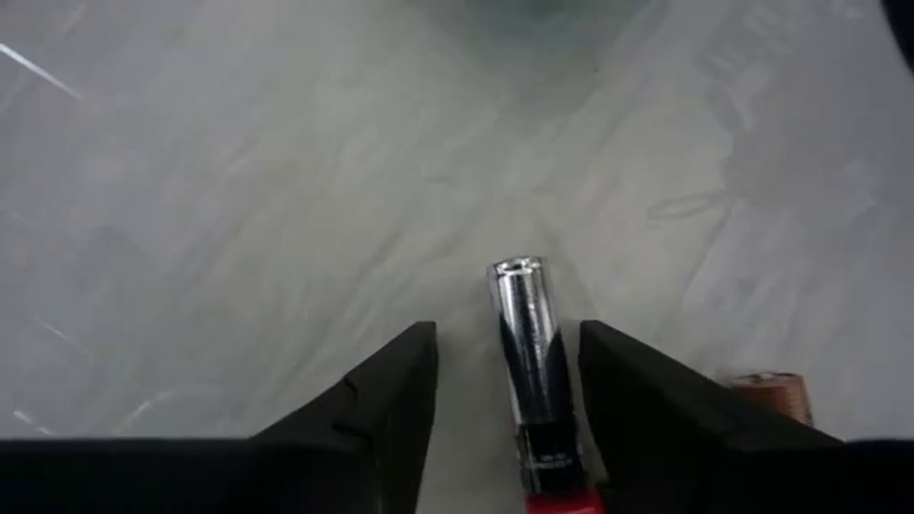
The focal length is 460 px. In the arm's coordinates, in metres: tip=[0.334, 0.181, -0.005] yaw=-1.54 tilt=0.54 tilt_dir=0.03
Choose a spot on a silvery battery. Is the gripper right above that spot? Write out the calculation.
Silvery battery: at (527, 350)
Spot straight below the gripper: (502, 341)
Offset right in the picture ≈ 0.003 m
Offset up in the picture ≈ -0.002 m
Picture right, in the arm's axes = (cos(yaw), sin(yaw)) = (cos(-1.54), sin(-1.54)) = (0.031, -1.000)
Picture up, in the arm's axes = (-sin(yaw), cos(yaw)) = (1.000, 0.031)
Move = offset right × picture right + offset up × picture up = 0.003 × (0.031, -1.000) + (-0.002) × (1.000, 0.031) = (-0.002, -0.003) m
Target = tip + move = (0.334, 0.181) + (-0.002, -0.003) = (0.332, 0.178) m
Length of the move = √((-0.002)² + (-0.003)²) = 0.004 m
Lined up (within 0.02 m)? 0.004 < 0.02, so yes
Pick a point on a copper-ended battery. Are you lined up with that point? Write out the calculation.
Copper-ended battery: at (764, 389)
Spot straight below the gripper: (502, 341)
Offset right in the picture ≈ 0.052 m
Offset up in the picture ≈ -0.011 m
Picture right, in the arm's axes = (cos(yaw), sin(yaw)) = (cos(-1.54), sin(-1.54)) = (0.031, -1.000)
Picture up, in the arm's axes = (-sin(yaw), cos(yaw)) = (1.000, 0.031)
Move = offset right × picture right + offset up × picture up = 0.052 × (0.031, -1.000) + (-0.011) × (1.000, 0.031) = (-0.009, -0.052) m
Target = tip + move = (0.334, 0.181) + (-0.009, -0.052) = (0.325, 0.129) m
Length of the move = √((-0.009)² + (-0.052)²) = 0.053 m
Lined up (within 0.02 m)? 0.053 ≥ 0.02, so no
